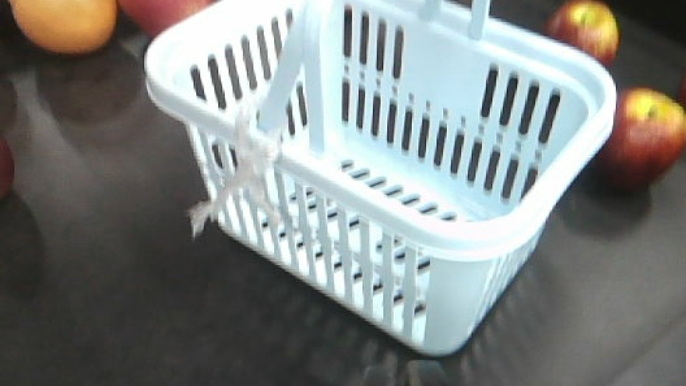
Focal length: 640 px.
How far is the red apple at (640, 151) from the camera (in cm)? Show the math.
Physical size ≈ 8.1 cm
Opposite edges: (627, 190), (661, 94)
Size in pixels = √((661 − 627)² + (190 − 94)²) = 102 px
Depth = focal length × physical size / size in pixels = 640 × 8.1 / 102 = 50.8 cm
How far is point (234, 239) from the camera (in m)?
0.507
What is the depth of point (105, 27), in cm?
64.1
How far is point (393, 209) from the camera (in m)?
0.327
